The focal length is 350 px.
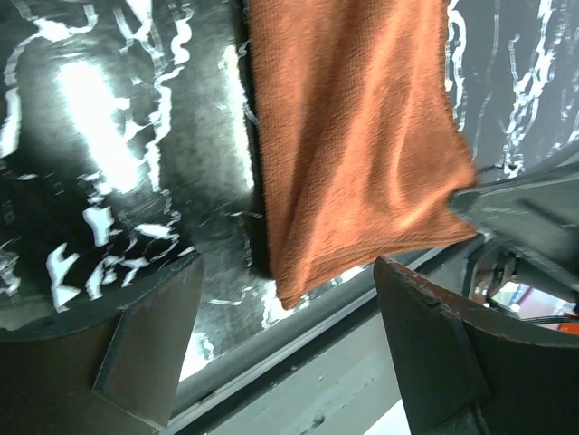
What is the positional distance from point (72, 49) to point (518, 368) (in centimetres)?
13.7

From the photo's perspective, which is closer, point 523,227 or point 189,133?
point 189,133

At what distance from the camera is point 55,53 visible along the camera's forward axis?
0.10 metres

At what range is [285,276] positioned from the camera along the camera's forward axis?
17.0 centimetres

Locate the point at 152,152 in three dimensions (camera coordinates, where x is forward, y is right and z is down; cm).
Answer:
(12.8, -5.0, -2.5)

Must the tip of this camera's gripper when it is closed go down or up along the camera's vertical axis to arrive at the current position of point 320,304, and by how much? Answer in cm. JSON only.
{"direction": "down", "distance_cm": 3.3}

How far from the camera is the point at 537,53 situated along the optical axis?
0.935 feet

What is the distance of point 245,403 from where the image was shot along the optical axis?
20.2 centimetres

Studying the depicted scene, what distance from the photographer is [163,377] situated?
108 millimetres

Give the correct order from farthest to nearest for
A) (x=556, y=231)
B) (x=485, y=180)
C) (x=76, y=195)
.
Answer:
(x=485, y=180) → (x=556, y=231) → (x=76, y=195)

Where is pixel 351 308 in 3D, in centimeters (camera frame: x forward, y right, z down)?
(24.6, 4.2, 6.1)

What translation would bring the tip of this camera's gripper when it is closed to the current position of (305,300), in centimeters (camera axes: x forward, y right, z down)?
(5.2, 1.0, 2.6)

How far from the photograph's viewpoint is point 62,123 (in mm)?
109

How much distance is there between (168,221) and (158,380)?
5.9 centimetres

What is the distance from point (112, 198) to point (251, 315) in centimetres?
9.2

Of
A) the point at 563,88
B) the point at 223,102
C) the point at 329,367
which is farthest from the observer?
the point at 563,88

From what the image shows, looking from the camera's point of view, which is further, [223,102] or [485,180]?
[485,180]

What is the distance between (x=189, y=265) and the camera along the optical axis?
13.5cm

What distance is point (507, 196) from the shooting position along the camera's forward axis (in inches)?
7.37

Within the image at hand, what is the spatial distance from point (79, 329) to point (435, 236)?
0.20m

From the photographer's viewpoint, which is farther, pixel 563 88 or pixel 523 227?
pixel 563 88

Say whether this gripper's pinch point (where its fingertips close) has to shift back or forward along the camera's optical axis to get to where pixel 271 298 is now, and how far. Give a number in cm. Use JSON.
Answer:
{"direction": "forward", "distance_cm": 3.8}

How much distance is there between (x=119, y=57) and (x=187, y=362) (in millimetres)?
131

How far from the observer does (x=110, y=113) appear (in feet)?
0.38

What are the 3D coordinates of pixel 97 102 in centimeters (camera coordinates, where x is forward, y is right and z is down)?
(11.2, -6.2, -3.8)

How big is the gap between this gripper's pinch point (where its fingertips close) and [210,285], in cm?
3.8

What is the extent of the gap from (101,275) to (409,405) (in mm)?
116
